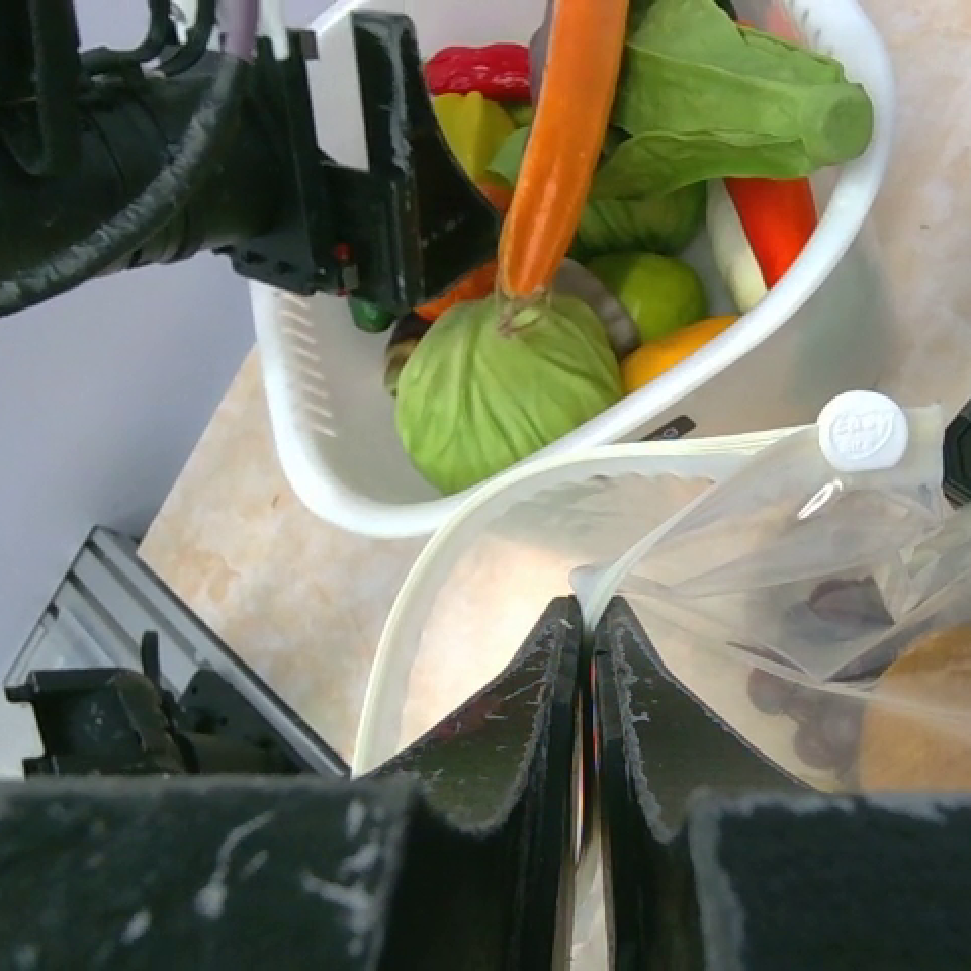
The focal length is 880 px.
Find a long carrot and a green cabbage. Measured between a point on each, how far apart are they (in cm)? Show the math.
Long carrot: at (563, 122), depth ≈ 32.5 cm
Green cabbage: at (508, 387), depth ≈ 34.2 cm
Difference across the image ≈ 10.0 cm
Depth difference = 34.2 − 32.5 = 1.7 cm
Distance = √(difference across the image² + depth difference²) = √(10.0² + 1.7²) = 10.1 cm
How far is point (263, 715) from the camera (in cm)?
53.8
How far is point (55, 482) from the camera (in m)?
0.675
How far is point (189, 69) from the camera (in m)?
0.294
